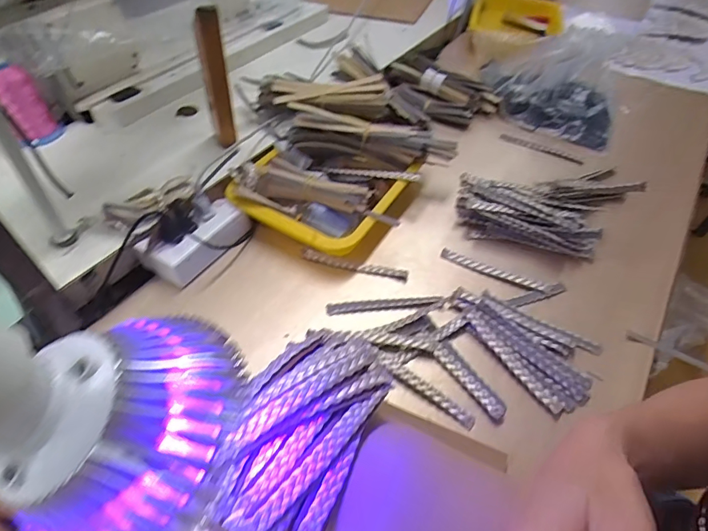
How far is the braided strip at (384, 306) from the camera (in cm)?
50.9
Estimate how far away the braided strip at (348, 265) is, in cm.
55.0
